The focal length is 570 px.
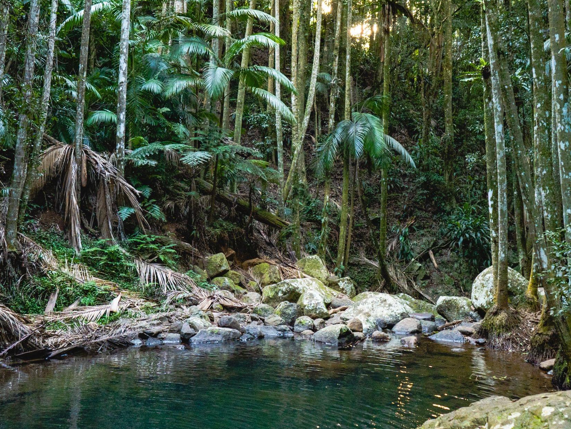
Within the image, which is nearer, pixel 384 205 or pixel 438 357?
pixel 438 357

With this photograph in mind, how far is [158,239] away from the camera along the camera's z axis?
13815 mm

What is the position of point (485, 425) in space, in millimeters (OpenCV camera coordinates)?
(1431, 1511, 4438)

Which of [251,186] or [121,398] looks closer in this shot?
[121,398]

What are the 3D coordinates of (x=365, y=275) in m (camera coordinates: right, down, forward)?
(2.47, 1.85, 18.42)

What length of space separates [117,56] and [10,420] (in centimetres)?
1255

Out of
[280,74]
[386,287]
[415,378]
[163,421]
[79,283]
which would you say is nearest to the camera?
[163,421]

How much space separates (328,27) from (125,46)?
12.8 meters

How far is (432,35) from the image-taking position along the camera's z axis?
23.7 meters

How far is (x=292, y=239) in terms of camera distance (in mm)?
16886

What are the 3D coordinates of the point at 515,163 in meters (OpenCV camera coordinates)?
(4.72, -1.10, 12.18)

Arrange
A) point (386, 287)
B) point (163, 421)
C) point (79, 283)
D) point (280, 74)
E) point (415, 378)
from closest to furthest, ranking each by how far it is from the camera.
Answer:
1. point (163, 421)
2. point (415, 378)
3. point (79, 283)
4. point (280, 74)
5. point (386, 287)

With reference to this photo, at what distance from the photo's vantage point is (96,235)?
13.2m

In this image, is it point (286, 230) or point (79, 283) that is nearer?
point (79, 283)

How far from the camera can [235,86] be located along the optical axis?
2044cm

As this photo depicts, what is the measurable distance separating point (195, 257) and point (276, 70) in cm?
539

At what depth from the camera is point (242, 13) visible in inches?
606

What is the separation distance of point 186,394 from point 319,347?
4.21m

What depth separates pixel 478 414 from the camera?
468 centimetres

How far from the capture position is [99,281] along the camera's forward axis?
456 inches

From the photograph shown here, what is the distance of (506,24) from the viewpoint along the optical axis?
50.4 ft

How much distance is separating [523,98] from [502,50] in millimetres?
7024

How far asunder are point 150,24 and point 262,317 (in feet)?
33.0
